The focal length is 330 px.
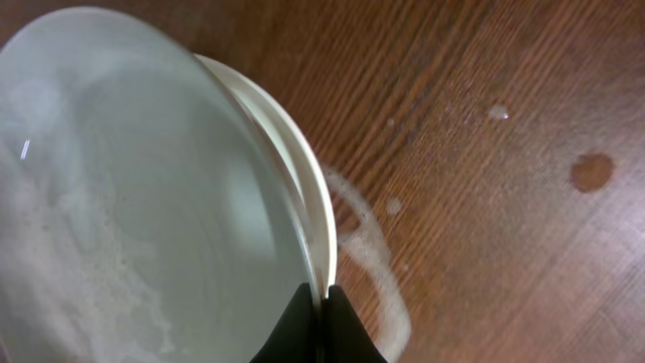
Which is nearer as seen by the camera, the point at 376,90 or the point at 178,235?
the point at 178,235

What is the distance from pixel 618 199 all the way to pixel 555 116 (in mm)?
41

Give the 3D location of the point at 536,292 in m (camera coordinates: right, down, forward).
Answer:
(0.094, 0.049, 0.140)

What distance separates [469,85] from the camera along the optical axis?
0.474ft

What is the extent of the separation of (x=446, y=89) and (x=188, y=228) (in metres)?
0.123

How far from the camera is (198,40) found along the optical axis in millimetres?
184

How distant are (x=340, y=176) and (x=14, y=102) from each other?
0.446ft

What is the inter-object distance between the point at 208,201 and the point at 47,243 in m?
0.084

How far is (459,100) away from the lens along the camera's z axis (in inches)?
5.75

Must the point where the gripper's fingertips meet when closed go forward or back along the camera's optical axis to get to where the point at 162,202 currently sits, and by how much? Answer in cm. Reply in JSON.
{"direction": "forward", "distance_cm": 2.0}

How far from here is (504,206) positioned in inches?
5.61

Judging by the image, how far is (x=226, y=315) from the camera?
11.6 centimetres

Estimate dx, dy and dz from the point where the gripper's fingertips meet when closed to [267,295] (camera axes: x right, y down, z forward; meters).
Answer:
(-0.017, 0.003, 0.013)

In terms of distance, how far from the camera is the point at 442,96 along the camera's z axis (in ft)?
0.485

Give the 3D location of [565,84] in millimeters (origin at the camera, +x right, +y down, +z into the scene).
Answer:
(102, -40, 134)

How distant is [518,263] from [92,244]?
0.178 m

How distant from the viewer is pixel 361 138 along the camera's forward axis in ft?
0.522

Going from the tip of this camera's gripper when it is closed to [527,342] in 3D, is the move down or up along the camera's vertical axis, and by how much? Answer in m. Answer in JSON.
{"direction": "down", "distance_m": 0.036}

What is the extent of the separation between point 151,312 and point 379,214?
0.346ft

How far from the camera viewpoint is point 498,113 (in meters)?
0.142

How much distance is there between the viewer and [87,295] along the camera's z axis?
5.32 inches

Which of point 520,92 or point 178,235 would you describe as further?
point 520,92

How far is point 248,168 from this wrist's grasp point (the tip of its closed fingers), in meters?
0.045

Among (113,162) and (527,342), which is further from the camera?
(527,342)

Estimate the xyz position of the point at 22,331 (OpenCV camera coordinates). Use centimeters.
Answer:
(-12.9, 6.5, 14.1)
